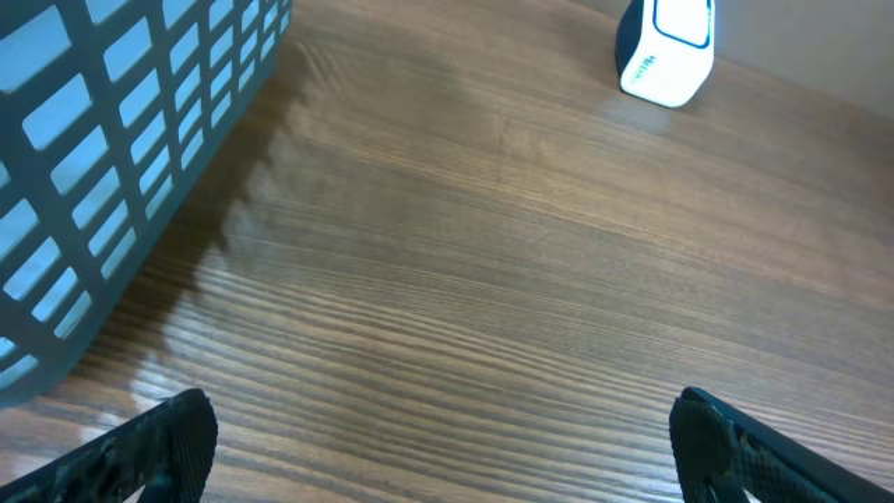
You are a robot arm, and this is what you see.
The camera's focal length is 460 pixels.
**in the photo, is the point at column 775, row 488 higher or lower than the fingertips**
In the photo, the point at column 775, row 488 appears lower than the fingertips.

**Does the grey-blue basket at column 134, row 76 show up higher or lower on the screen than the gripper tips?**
The grey-blue basket at column 134, row 76 is higher in the photo.

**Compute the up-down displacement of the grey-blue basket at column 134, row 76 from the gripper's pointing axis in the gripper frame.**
That's 5.7 centimeters up, gripper frame.

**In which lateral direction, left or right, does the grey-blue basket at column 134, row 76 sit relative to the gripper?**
From what I can see, left.

